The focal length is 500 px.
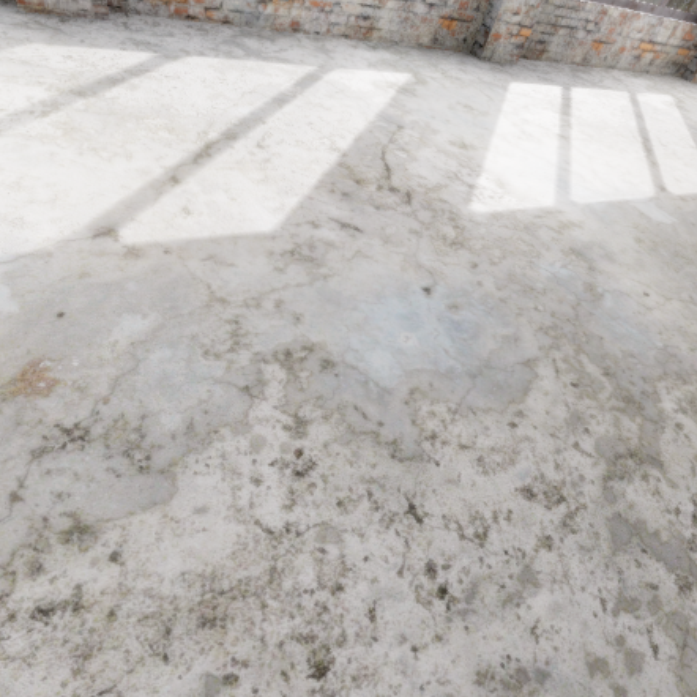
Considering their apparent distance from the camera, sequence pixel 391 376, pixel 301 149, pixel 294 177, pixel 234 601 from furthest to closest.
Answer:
pixel 301 149 → pixel 294 177 → pixel 391 376 → pixel 234 601

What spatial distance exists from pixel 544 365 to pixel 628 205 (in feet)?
7.69

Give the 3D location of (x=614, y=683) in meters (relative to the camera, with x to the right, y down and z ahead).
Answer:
(0.80, 1.01, 1.51)

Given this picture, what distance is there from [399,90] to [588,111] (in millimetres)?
2408

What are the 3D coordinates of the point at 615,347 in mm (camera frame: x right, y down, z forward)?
(1420, -5, 2652)

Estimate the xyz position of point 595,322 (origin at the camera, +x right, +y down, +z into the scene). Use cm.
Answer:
(137, -14, 276)

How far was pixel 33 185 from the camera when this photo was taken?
2411 mm

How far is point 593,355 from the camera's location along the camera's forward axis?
256cm

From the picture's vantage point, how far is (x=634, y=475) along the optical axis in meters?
2.08

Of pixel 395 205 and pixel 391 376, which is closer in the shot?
pixel 391 376

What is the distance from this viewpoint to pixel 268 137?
3285 mm

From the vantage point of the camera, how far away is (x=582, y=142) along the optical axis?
185 inches

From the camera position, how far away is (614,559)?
5.89 ft

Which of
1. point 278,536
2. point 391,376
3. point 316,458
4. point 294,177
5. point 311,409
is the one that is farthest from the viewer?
point 294,177

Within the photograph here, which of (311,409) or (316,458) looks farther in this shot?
(311,409)

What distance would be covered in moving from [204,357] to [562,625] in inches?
60.7

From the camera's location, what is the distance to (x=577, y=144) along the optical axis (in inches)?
183

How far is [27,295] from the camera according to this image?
1966mm

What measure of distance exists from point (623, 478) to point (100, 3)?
4700 mm

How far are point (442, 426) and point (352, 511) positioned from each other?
0.54 metres

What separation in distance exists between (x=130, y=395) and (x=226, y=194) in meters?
1.39

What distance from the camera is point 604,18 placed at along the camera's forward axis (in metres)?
6.38

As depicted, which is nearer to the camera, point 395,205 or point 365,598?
point 365,598
